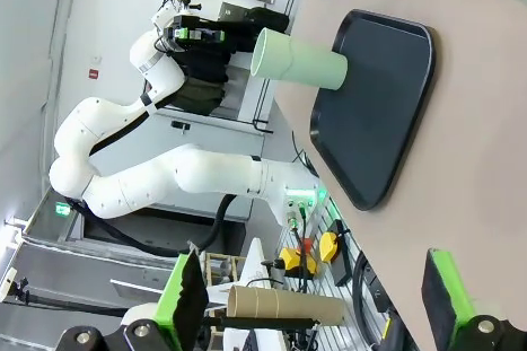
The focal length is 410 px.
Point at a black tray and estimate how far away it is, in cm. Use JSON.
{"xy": [365, 122], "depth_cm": 61.9}
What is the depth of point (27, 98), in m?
3.046
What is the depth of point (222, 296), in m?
1.170
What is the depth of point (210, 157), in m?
1.001
